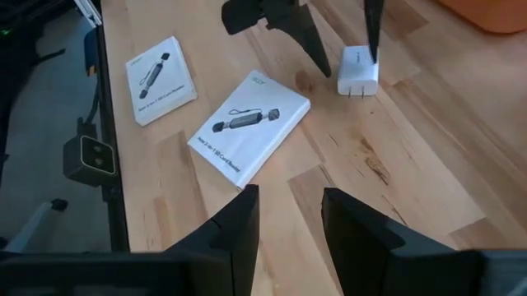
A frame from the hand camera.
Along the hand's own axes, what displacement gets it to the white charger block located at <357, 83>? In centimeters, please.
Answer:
7.7 to the right / 2.4 up / 17.5 forward
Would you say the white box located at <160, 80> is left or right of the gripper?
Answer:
left
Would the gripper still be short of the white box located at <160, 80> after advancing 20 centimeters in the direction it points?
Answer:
yes
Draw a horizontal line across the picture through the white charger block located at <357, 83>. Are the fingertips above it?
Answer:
no
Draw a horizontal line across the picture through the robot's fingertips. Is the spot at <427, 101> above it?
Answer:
yes
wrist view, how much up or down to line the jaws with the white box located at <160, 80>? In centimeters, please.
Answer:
1.6 up
